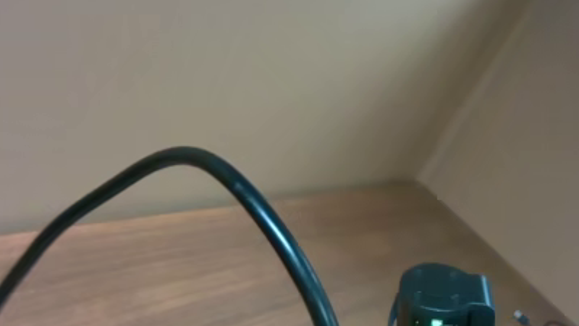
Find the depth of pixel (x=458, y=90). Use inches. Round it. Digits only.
43

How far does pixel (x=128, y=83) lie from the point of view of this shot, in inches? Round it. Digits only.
24

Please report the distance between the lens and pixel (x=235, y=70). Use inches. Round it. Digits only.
28

